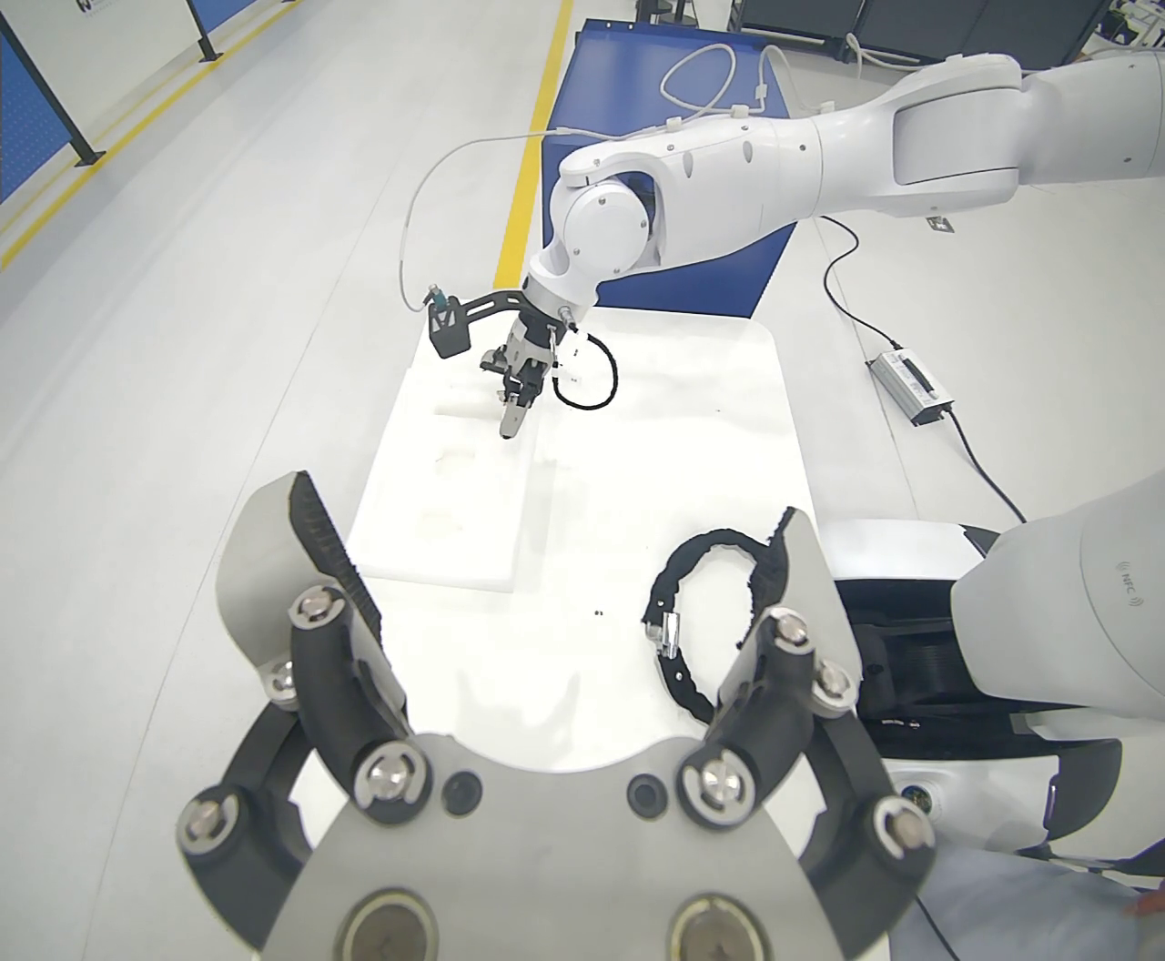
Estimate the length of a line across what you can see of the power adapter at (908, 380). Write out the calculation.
True span ≈ 28.7 cm
Edges: (885, 352), (938, 418)
Span in the image = √((938 - 885)² + (418 - 352)²) = 85 px
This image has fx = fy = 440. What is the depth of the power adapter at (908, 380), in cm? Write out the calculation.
Depth = focal length · true span / span in the image = 440 · 28.7 / 85 = 148.6 cm
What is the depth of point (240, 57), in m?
2.86
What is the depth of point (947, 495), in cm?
130.9
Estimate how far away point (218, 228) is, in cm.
185.0
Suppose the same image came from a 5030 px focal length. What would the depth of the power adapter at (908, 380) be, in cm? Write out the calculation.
Depth = focal length · true span / span in the image = 5030 · 28.7 / 85 = 1698.4 cm
